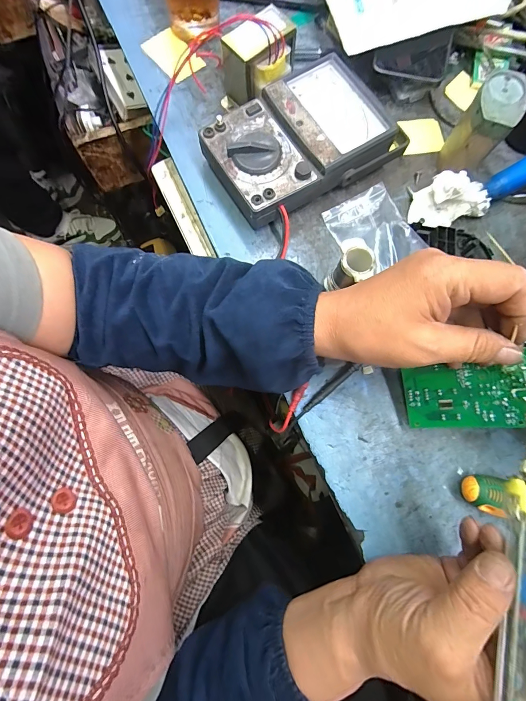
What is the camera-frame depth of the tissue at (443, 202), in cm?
33.6
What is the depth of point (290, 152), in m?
0.318
